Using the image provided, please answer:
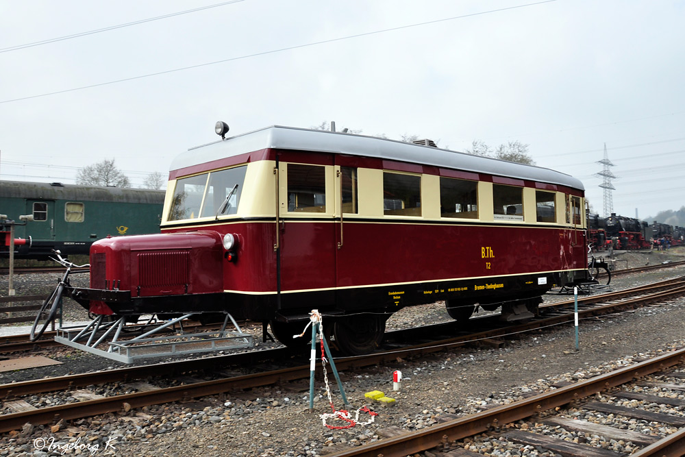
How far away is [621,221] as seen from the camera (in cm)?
4331

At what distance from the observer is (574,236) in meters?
11.8

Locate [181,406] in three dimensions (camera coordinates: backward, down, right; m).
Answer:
(-5.82, 1.95, -1.77)

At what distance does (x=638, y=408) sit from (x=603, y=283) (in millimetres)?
15439

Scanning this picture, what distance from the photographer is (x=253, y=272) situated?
6.50 metres

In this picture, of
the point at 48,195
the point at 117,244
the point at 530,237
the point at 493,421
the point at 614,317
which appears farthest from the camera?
the point at 48,195

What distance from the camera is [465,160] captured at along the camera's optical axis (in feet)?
30.0

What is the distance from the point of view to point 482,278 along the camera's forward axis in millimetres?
9250

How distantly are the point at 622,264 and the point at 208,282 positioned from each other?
30.1m

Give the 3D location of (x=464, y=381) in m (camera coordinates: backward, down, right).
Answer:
(-7.01, 2.01, 1.60)

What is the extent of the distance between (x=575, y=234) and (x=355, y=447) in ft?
29.8

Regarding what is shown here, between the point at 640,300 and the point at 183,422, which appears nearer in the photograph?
the point at 183,422

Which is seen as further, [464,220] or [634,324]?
[634,324]

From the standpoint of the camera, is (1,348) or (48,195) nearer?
(1,348)

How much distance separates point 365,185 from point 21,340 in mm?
6974

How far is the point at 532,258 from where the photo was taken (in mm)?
10391

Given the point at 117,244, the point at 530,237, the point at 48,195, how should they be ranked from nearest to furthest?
1. the point at 117,244
2. the point at 530,237
3. the point at 48,195

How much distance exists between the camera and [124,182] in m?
66.7

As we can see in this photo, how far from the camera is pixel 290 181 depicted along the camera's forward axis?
676cm

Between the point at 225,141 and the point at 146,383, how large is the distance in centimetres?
336

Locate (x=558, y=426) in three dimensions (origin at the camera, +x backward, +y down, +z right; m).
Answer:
(-5.19, 1.93, 2.11)

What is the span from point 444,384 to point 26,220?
1706cm

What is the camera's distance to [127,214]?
21750 mm
